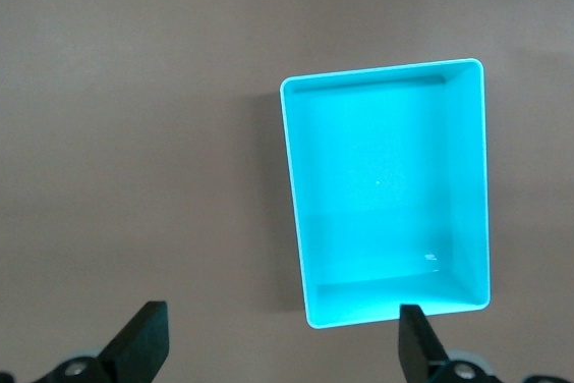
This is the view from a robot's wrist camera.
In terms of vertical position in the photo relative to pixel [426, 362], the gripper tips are further up.
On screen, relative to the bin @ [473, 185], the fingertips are lower.
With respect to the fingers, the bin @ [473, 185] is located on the right.
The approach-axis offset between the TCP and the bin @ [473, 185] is 35.3 centimeters.
